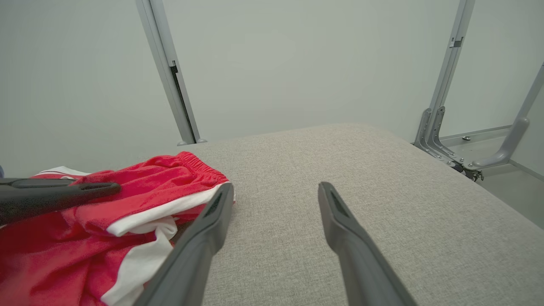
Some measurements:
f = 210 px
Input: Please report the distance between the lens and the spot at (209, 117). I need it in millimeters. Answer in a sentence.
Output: Relative to the camera, the spot at (209, 117) sits at a depth of 740 millimeters.
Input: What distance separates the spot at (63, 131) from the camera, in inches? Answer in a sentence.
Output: The spot at (63, 131) lies at roughly 26.3 inches from the camera.
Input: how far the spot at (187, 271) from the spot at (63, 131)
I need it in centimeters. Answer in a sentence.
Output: The estimated distance from the spot at (63, 131) to the spot at (187, 271) is 91.8 centimeters.
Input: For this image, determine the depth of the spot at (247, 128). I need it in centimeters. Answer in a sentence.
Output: The distance between the lens and the spot at (247, 128) is 78.7 centimeters.
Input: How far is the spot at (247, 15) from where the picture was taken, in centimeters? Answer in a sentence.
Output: Looking through the camera, the spot at (247, 15) is about 60.6 centimeters away.
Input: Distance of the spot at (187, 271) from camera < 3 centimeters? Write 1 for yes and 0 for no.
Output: 0
